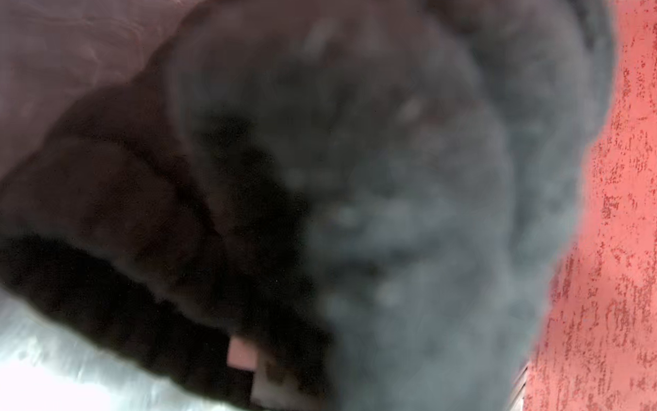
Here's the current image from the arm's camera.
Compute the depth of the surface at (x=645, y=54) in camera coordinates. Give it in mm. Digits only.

596

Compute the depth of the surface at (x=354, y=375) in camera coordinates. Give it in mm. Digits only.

75

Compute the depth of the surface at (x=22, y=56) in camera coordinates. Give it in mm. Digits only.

102

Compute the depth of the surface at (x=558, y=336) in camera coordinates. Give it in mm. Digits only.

699

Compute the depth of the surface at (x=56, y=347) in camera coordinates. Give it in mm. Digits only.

125

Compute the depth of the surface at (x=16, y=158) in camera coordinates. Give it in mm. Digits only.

107

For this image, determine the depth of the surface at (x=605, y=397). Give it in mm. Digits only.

649

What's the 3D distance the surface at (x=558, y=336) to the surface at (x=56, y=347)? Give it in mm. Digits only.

818

